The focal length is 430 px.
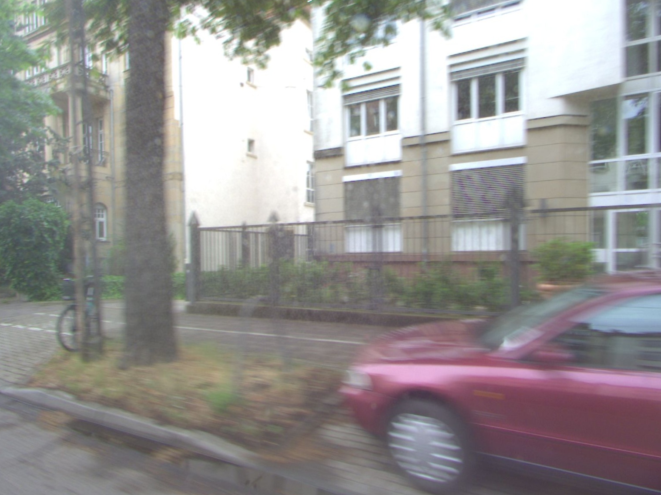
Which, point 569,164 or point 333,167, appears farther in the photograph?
point 333,167

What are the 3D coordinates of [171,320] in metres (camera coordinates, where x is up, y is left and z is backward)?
(-0.88, 1.98, -5.30)

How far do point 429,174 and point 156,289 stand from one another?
10.4m

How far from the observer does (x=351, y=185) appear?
49.6 feet

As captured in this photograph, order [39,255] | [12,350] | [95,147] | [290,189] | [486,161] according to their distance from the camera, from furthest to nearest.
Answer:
[290,189] → [39,255] → [486,161] → [12,350] → [95,147]

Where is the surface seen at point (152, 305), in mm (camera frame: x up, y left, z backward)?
(-678, 2149, -5155)

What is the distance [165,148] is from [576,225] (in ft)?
36.2

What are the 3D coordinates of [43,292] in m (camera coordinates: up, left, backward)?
(-1.46, 9.59, -14.25)

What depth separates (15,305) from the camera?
13045 millimetres

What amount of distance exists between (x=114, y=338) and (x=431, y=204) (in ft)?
32.6

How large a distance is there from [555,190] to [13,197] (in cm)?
1900

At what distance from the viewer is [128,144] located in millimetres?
5318

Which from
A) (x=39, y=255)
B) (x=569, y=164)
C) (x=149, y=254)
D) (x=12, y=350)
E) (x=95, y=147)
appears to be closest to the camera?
(x=149, y=254)

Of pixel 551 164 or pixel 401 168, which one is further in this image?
pixel 401 168

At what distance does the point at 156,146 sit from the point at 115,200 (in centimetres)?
1842

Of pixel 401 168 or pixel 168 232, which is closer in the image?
pixel 168 232

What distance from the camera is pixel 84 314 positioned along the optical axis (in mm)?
5569

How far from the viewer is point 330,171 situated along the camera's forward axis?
1548cm

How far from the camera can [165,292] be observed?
5.26 metres

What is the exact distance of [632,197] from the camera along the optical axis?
11.6m

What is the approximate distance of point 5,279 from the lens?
16500mm

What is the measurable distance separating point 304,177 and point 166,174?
60.9ft

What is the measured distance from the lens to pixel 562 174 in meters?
11.9
